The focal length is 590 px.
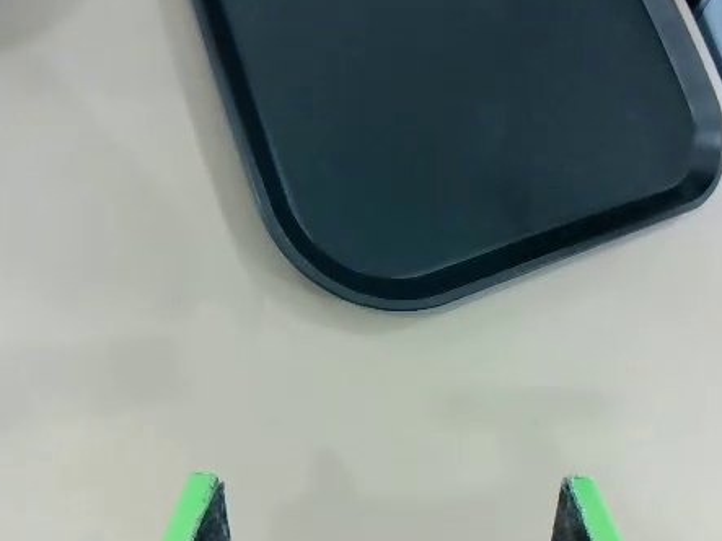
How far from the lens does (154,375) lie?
225 mm

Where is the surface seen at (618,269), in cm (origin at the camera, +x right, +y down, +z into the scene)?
(12.9, -0.2, 27.7)

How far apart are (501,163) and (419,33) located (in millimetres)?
73

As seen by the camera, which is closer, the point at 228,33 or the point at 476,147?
the point at 228,33

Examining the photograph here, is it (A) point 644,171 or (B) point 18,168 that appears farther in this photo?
(A) point 644,171

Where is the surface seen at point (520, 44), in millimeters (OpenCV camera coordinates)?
(79, -115, 275)

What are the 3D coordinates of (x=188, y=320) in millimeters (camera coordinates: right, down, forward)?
(-70, 19, 230)

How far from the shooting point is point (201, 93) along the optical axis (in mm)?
242

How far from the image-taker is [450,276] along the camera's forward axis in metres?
0.249

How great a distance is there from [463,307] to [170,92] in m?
0.159

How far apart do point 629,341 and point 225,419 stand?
19.8 centimetres

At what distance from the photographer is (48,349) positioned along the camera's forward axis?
216 mm

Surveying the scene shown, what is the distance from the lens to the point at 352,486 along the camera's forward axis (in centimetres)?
23.7

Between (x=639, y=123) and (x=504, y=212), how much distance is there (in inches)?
4.09

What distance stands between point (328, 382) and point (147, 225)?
0.324 ft

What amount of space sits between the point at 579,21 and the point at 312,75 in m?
0.152

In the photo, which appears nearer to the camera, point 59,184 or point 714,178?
point 59,184

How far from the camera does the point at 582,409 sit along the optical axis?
0.264m

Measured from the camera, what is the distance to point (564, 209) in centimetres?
27.0

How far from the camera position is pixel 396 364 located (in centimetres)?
24.7

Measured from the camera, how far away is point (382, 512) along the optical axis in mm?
238

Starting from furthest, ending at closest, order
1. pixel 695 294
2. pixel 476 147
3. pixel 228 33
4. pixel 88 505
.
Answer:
pixel 695 294 > pixel 476 147 > pixel 228 33 > pixel 88 505

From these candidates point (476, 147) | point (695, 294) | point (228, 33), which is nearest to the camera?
point (228, 33)
